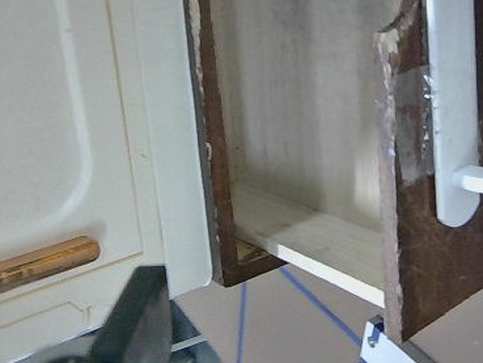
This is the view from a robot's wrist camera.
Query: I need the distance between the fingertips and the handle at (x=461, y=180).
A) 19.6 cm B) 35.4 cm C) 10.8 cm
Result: C
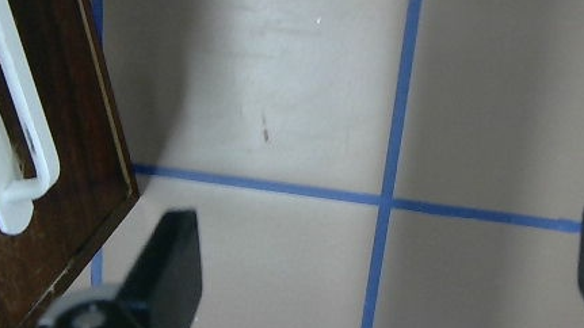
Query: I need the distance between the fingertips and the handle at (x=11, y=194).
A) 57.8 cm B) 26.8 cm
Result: B
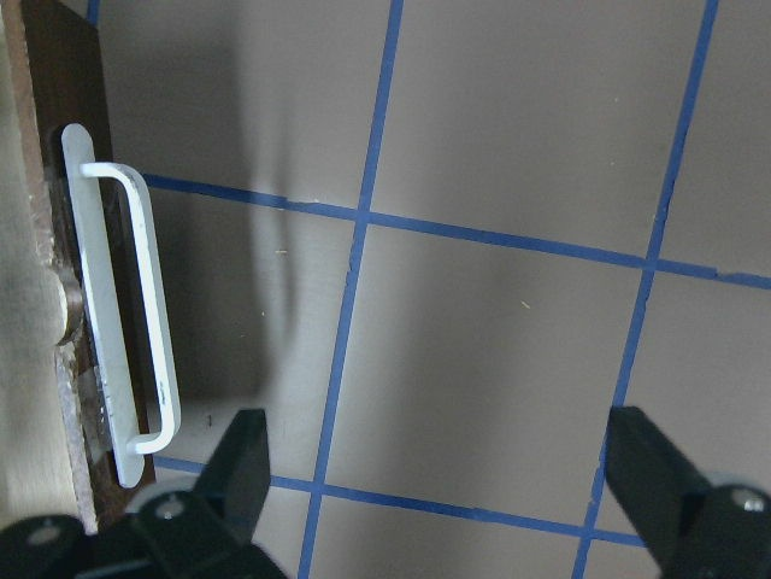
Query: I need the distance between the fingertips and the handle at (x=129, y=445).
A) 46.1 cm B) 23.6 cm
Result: B
